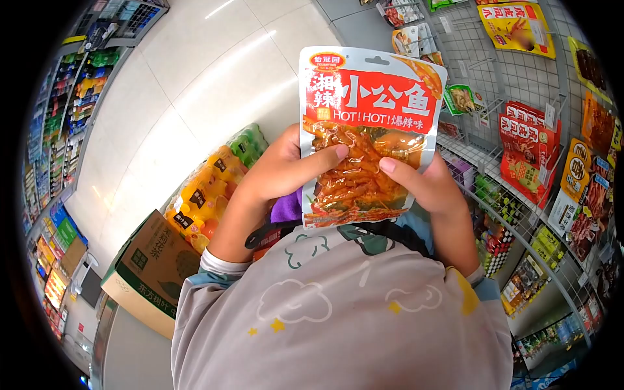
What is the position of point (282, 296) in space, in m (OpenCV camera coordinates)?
(-0.047, 0.108, 0.190)

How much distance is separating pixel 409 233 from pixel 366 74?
230 millimetres

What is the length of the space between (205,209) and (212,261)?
0.933 ft

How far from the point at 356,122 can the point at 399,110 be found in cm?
4.8

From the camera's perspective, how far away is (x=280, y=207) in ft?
0.805

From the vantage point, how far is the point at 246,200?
0.742 ft

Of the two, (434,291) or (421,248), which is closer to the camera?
(434,291)

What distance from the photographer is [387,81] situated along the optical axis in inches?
6.49

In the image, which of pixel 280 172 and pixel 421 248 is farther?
pixel 421 248

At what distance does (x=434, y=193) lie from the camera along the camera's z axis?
19.9cm

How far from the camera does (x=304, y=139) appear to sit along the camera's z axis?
0.205 metres

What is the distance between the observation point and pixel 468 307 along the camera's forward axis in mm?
183

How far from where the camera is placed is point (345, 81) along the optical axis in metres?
0.166

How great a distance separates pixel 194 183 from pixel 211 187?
0.203 ft

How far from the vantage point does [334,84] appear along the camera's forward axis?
6.69 inches

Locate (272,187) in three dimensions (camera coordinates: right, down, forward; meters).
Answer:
(-0.057, -0.009, 0.203)

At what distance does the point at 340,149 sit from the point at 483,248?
4.829 ft

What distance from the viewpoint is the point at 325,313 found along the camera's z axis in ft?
0.619

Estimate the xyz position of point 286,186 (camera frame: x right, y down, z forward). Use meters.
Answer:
(-0.040, -0.009, 0.196)

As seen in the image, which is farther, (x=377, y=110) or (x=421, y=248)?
(x=421, y=248)

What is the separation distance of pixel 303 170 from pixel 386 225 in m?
0.171
